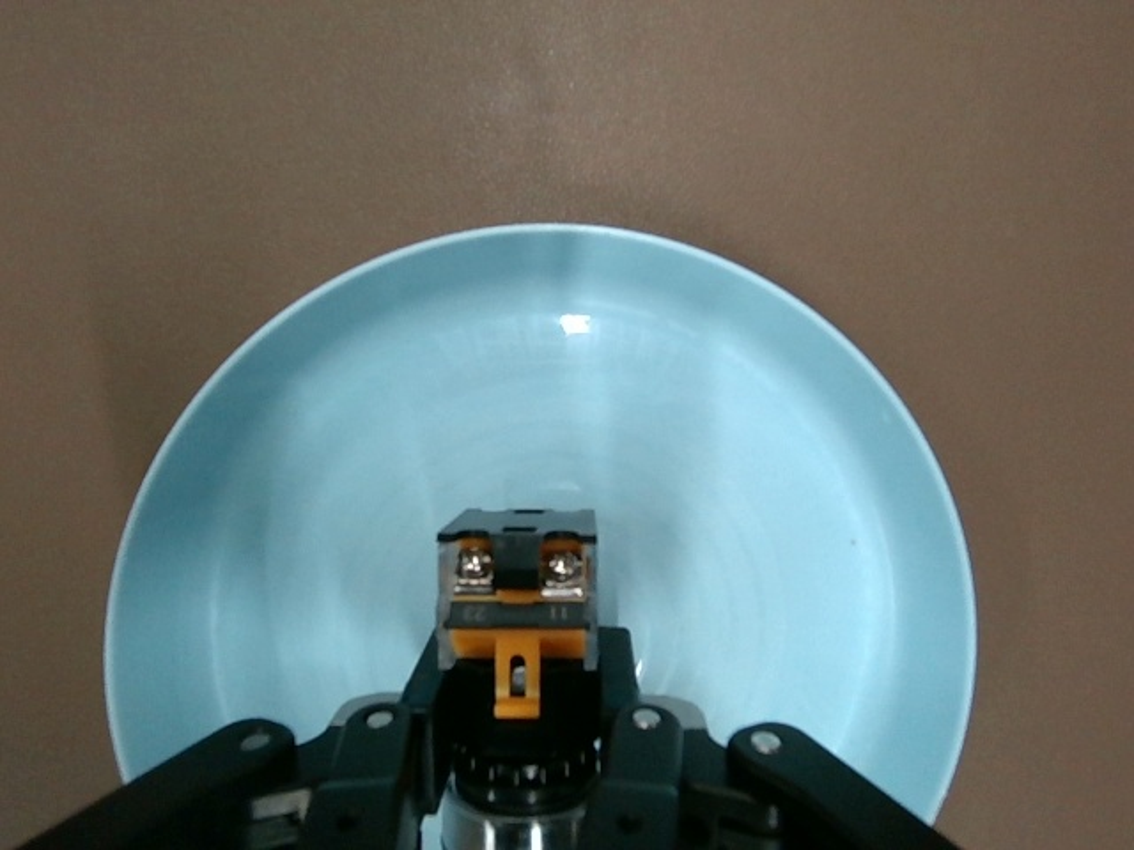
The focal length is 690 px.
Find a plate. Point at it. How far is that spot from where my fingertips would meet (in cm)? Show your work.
Where the fingertips would meet: at (529, 692), depth: about 16.4 cm
Plate: at (621, 372), depth: about 15.6 cm
Ahead = object depth - fingertip depth = 15.6 - 16.4 = -0.8 cm
Right of the fingertips: about 2.1 cm
Down from the fingertips: about -7.6 cm
Total distance = sqrt(ahead^2 + right^2 + down^2) = sqrt((-0.8)^2 + 2.1^2 + (-7.6)^2) = 7.9 cm
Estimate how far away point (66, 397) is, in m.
0.153
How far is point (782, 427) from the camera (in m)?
0.158
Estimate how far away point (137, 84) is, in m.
0.148
